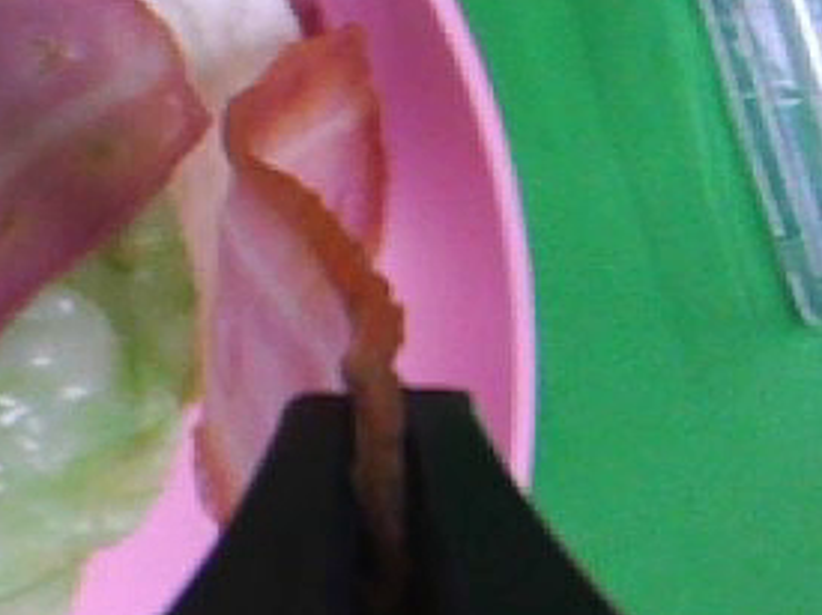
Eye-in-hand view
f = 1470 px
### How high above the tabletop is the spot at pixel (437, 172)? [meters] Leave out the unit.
0.024

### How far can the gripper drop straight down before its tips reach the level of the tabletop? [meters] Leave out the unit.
0.098

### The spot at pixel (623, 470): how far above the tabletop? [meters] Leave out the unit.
0.000

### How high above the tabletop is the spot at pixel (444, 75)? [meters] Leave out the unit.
0.029

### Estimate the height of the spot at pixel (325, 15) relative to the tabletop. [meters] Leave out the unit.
0.020

